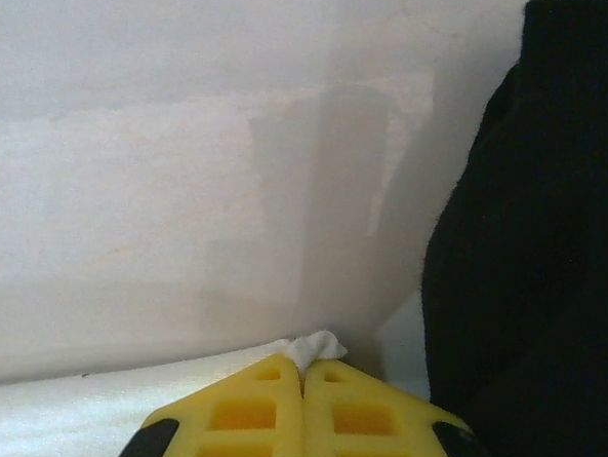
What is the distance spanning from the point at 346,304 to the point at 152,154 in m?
0.055

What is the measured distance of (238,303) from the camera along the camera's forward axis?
9.3 centimetres

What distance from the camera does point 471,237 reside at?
6.4 cm

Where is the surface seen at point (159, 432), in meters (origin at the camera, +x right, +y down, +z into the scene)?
(-0.022, 0.031, 0.060)

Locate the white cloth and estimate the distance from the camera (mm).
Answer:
[85, 416], 98 mm

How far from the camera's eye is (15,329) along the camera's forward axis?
0.314 ft

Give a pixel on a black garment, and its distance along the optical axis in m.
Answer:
(532, 241), 0.057 m

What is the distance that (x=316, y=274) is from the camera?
92 mm

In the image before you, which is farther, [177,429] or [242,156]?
[242,156]

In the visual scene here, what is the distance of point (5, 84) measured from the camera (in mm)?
85

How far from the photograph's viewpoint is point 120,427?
99 mm

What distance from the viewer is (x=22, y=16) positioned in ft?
0.270

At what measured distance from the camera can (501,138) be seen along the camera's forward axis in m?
0.062

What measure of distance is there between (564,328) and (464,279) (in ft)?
0.048

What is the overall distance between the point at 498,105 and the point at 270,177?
0.047 meters

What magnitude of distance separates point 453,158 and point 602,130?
33 millimetres

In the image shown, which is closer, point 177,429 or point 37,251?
point 177,429

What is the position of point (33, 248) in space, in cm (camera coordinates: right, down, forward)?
(-6.3, 0.5, 9.2)
